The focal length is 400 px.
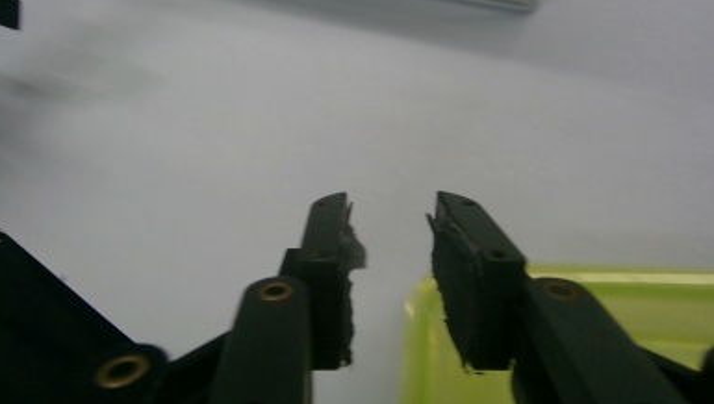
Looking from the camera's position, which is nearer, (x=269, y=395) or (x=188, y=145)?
(x=269, y=395)

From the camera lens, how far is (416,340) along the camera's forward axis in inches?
7.73

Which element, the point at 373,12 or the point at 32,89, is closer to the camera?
the point at 373,12

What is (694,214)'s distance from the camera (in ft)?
0.635

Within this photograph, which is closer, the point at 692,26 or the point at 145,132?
the point at 692,26

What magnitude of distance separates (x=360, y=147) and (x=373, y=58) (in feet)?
0.244

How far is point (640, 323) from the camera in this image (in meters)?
0.178

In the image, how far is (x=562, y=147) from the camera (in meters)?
0.223

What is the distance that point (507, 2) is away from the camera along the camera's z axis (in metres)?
0.269

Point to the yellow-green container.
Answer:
(635, 306)

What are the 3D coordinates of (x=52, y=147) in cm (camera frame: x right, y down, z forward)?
(-24.3, -4.4, 32.0)

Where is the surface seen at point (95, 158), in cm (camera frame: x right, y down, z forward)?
(-19.8, -3.3, 30.4)

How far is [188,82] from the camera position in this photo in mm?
319

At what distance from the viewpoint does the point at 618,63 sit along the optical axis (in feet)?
0.781

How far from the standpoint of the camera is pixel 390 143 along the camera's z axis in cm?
25.0

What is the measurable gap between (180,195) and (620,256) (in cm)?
25.8

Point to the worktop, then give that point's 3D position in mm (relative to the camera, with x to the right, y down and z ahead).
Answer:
[195, 138], at (-116, -46, 290)

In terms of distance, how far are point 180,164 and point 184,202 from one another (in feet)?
0.109

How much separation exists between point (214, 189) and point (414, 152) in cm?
13.2
